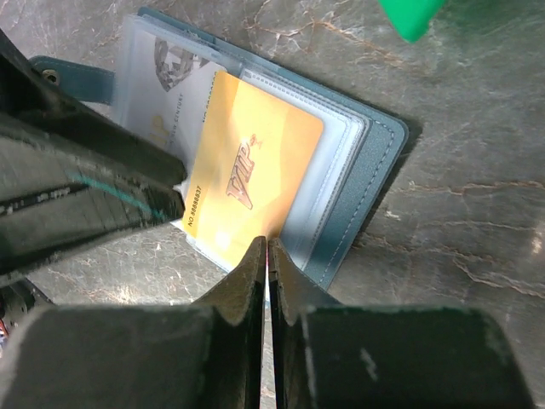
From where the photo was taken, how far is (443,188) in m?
0.114

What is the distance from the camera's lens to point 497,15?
0.098 m

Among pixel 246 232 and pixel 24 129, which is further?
pixel 246 232

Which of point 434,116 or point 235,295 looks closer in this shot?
point 235,295

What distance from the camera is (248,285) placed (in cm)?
9.1

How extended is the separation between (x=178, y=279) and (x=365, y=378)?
194 millimetres

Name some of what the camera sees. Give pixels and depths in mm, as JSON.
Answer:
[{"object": "slate-blue card holder", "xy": [375, 166], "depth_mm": 122}]

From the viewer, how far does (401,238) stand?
0.411ft

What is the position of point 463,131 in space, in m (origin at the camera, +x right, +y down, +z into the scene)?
(0.063, -0.024, 0.108)

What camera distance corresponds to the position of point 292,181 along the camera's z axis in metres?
0.139

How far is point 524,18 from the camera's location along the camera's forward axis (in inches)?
3.73

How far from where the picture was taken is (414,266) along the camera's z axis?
124 mm

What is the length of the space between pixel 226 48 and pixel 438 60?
0.093 m

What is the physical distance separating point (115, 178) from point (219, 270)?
3.28 inches

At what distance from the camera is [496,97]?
10.1 centimetres

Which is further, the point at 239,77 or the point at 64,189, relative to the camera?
the point at 239,77

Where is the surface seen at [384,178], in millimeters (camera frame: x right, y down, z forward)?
(42, -10, 123)

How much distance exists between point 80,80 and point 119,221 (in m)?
0.109
